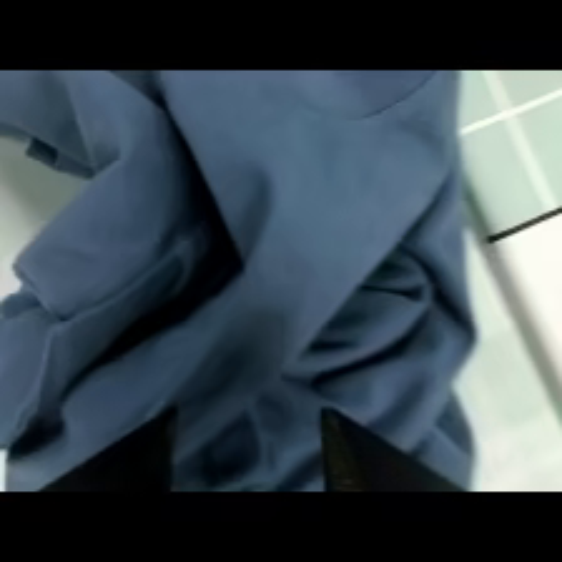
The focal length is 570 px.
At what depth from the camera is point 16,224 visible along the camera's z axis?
27.1 cm

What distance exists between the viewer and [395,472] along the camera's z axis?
5.54 inches

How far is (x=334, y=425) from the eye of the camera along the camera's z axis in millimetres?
176

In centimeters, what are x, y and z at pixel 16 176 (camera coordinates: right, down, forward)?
(-10.7, -6.4, 27.1)

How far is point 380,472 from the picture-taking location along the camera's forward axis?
14.3 centimetres

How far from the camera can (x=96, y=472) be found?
0.139m

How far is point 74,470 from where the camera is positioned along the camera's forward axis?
0.461ft

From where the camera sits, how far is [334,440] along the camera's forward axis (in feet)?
0.564

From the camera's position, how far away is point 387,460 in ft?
0.487

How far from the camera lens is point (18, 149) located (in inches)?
10.69
